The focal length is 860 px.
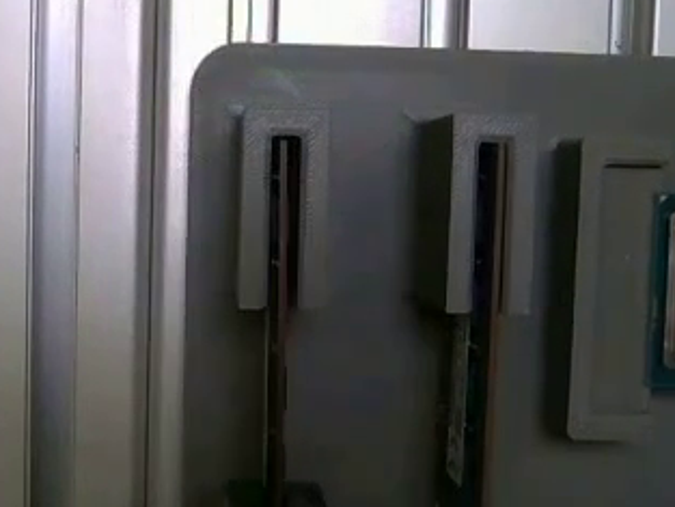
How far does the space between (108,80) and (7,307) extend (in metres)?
0.05

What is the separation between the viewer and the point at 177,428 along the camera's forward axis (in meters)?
0.17

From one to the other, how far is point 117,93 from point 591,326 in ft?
0.33

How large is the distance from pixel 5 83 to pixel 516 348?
11.4 cm

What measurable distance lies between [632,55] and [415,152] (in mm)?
48

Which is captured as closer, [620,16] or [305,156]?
[305,156]

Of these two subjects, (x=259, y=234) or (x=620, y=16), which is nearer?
(x=259, y=234)

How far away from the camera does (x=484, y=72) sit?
0.561ft

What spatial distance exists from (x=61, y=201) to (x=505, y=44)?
95 mm

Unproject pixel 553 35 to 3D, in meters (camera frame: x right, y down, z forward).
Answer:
(0.043, -0.044, 0.180)

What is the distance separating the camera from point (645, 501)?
183mm

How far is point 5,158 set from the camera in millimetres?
162

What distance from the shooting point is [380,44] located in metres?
0.17

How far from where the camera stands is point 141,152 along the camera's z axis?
167 millimetres

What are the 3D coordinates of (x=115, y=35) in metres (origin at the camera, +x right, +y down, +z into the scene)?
(-0.044, -0.043, 0.165)

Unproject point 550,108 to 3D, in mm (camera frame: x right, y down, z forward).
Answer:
(41, -28, 173)

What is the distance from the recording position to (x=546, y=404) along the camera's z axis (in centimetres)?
17.7

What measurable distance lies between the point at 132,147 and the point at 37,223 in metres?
0.02

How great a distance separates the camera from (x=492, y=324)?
150mm

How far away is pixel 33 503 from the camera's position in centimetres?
16.8
